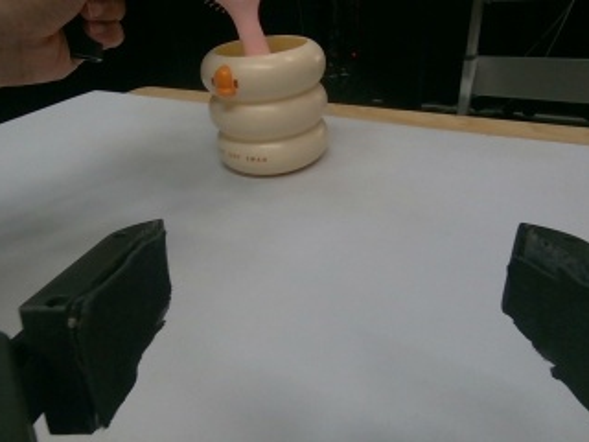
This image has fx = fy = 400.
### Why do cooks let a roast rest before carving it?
Resting helps the meat keep its juices when it is cut.

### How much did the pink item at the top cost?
I can't tell from the photo.

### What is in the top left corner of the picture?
A person's hand.

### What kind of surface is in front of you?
A white tabletop.

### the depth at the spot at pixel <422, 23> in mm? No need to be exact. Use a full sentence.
Judging by eye, the spot at pixel <422, 23> is 1538 mm from the camera.

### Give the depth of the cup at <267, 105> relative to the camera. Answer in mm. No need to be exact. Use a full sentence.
The depth at the cup at <267, 105> is 310 mm.

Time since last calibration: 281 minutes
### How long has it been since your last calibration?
It has been 281 minutes since my last calibration.

